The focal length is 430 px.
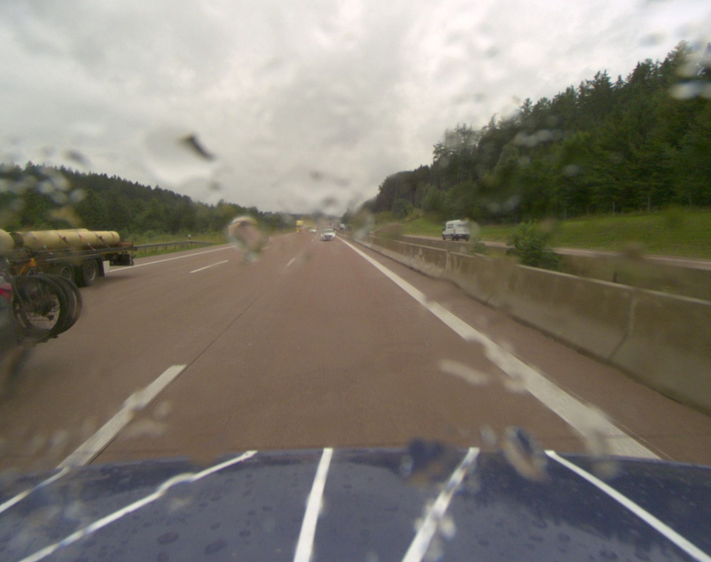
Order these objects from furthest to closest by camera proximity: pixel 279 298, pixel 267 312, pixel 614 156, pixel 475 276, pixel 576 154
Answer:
pixel 576 154
pixel 614 156
pixel 279 298
pixel 475 276
pixel 267 312

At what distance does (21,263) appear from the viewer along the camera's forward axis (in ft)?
15.7

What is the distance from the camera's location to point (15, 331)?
398 cm

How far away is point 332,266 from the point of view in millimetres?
17506

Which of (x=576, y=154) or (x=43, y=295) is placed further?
(x=576, y=154)

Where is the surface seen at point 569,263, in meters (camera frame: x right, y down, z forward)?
(4.61, -0.44, 9.78)

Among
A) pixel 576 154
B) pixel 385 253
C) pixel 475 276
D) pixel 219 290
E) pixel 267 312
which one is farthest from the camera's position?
pixel 576 154

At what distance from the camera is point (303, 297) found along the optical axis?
10.5m

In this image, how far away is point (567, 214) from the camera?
63310mm

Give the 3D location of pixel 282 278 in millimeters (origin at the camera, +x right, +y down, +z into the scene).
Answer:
(-2500, -128, 14232)

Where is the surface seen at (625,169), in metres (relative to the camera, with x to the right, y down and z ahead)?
(30.70, -13.00, 50.66)

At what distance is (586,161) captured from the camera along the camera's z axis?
191 feet

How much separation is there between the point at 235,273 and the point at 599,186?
50505 millimetres

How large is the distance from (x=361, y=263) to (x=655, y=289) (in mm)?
12184

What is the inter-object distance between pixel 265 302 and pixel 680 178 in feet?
158

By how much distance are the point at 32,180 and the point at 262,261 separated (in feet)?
220

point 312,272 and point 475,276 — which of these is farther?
point 312,272

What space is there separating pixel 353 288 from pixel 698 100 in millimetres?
50521

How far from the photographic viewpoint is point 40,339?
5.08 metres

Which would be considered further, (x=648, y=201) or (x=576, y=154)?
(x=576, y=154)

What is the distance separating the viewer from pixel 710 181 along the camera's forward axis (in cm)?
3845

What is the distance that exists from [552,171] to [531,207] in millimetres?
7017

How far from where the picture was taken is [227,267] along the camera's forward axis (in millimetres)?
18601
